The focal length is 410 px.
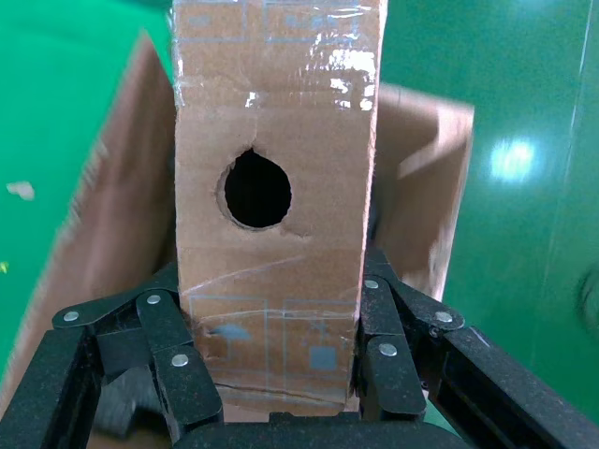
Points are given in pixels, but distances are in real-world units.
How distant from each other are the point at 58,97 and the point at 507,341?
2.135 ft

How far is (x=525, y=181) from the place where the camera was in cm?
55.2

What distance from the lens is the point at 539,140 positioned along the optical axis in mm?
557

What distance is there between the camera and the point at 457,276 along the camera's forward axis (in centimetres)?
53.4

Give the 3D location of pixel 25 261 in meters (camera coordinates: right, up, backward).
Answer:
(-0.341, -0.046, -0.478)

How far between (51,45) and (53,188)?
0.604 feet

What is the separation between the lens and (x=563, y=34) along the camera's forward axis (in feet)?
1.854

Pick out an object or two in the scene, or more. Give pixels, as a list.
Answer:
- box [274, 112]

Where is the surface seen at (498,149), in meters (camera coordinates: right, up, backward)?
(0.256, 0.097, -0.549)

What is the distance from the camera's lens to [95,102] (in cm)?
49.9

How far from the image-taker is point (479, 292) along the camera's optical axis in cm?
53.7

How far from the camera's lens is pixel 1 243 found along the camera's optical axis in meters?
0.475

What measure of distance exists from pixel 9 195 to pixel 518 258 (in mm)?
650

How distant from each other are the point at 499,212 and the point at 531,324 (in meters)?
0.148

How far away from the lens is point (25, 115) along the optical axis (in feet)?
1.596
